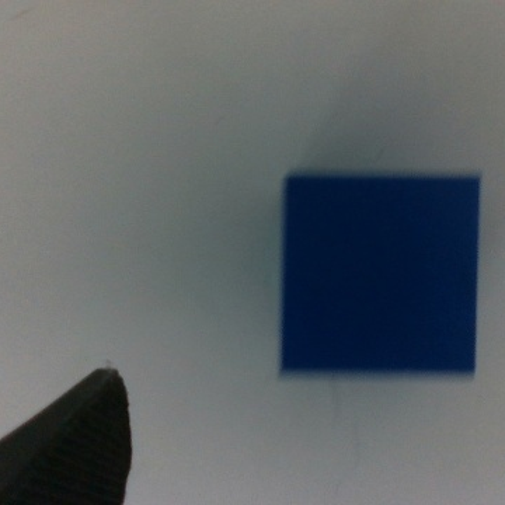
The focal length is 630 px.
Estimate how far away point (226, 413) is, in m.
0.210
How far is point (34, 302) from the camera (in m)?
0.210
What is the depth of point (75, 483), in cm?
9.4
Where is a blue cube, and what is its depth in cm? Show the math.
Pixel: (380, 232)
Endpoints: (284, 272), (476, 275)
Span in the image = sqrt((476 - 284)**2 + (275 - 272)**2) = 192 px
True span ~ 5.7 cm
Depth = focal length * true span / span in the image = 630 * 5.7 / 192 = 18.7 cm
